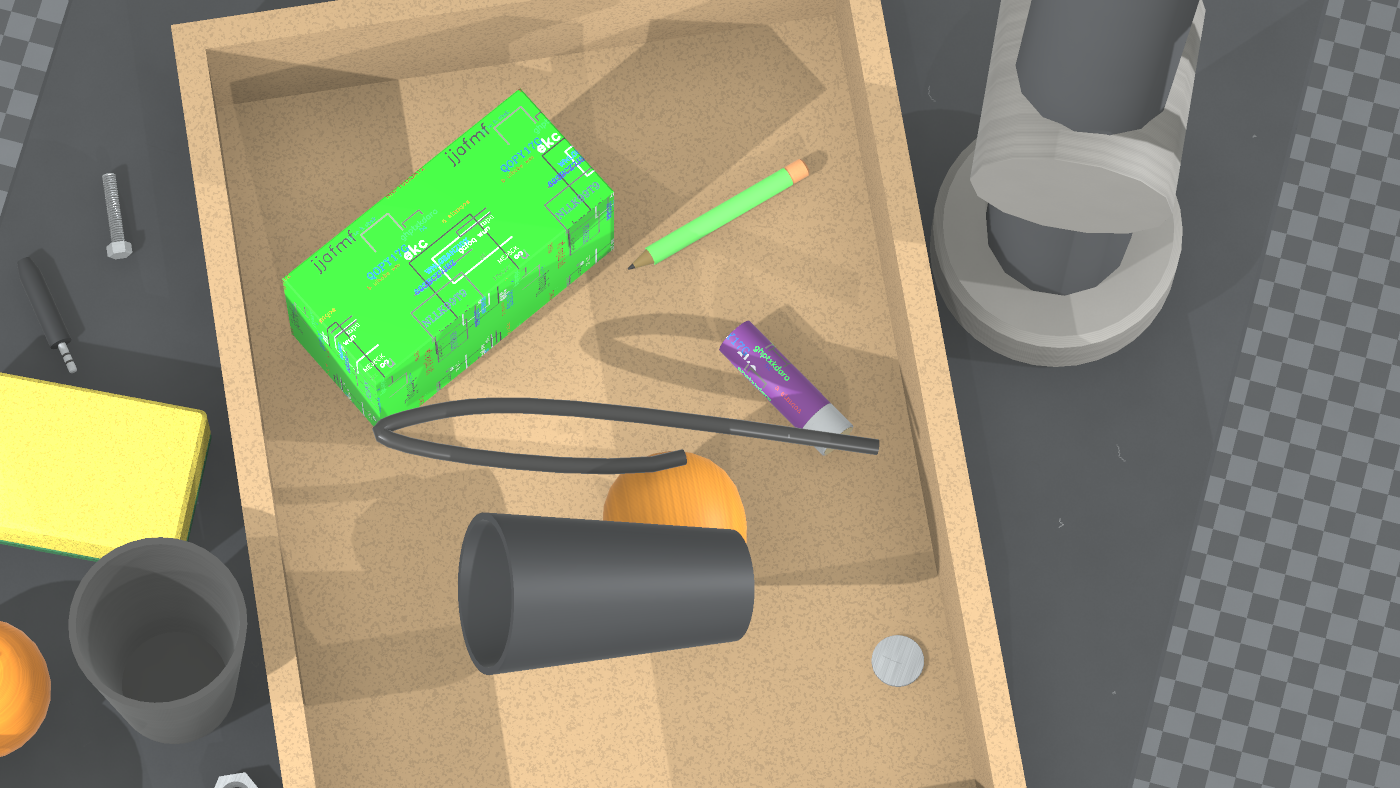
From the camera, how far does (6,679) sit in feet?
8.00

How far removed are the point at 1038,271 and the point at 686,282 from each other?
160 mm

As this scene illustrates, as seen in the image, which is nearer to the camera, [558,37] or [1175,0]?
[1175,0]

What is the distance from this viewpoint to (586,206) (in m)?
2.48

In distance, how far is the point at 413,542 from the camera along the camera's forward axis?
2511mm

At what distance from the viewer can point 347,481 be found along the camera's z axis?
2.52 metres

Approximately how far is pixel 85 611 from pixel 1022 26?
1.482 feet

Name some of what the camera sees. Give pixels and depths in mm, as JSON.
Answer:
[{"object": "cup", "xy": [161, 636], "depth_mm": 2496}, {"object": "pen", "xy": [722, 214], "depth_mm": 2548}]

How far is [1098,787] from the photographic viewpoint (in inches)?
97.90

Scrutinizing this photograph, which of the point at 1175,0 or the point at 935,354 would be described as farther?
the point at 935,354

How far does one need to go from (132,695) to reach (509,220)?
257mm

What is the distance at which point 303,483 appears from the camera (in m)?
2.52

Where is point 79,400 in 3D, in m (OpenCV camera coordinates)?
(-0.263, 0.003, 2.497)

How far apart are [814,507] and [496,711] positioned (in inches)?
6.40

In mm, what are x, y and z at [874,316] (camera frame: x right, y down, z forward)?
(75, -33, 2544)

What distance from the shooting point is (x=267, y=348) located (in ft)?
8.32

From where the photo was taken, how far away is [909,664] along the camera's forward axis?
2.50 meters
